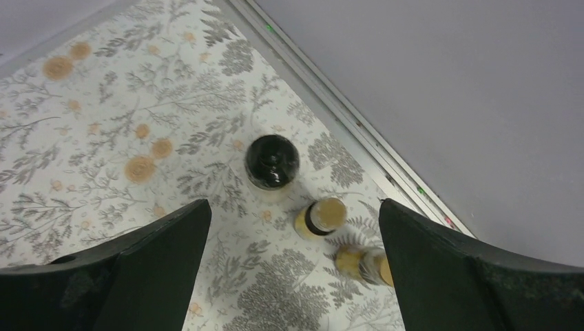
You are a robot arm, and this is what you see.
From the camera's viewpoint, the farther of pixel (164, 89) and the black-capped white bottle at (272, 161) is pixel (164, 89).
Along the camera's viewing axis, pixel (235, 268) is 15.2 inches out.
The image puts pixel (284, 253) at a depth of 15.6 inches.
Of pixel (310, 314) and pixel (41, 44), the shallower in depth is pixel (310, 314).
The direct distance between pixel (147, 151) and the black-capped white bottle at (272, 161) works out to 8.6 inches.
